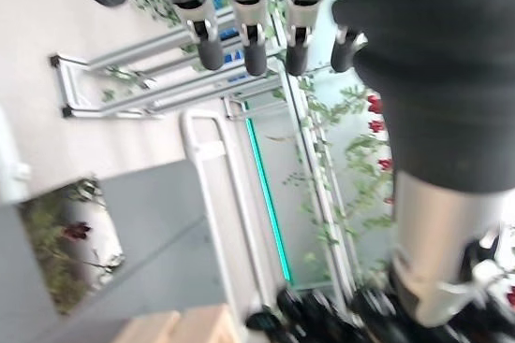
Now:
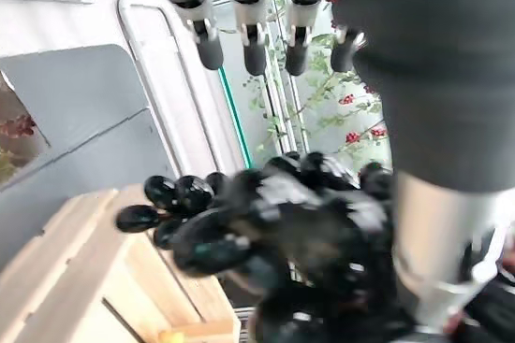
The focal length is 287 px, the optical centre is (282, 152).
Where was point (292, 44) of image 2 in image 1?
on the gripper
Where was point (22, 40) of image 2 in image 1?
[102, 152]
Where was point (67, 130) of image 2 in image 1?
[139, 247]
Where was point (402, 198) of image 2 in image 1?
on the gripper
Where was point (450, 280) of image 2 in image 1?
on the gripper
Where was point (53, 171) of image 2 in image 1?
[121, 290]
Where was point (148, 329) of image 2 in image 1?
out of view
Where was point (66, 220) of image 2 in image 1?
out of view
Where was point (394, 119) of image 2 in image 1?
on the gripper
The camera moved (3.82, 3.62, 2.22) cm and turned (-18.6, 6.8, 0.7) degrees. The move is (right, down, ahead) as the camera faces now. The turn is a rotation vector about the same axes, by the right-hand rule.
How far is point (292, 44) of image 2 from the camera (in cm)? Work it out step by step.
Same point in image 1: it moves with the camera, so can't triangulate
Estimated depth ≈ 17.2 cm
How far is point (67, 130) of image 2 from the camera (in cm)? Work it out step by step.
Same point in image 1: (139, 247)
Lens distortion: small
With the camera's turn undone = (139, 247) rotated by (18.6, -6.8, -0.7) degrees = (103, 155)
Shift in x = 103 - 67 = 36 px
Pixels from centre = 103 - 282 = -179 px
Depth = (focal length * move right - pixels from centre * move ahead) / shift = (287 * 3.82 - (-179) * 2.22) / 36 = (1096.34 - (-397.38)) / 36 = 1493.72 / 36 = 41.5 cm
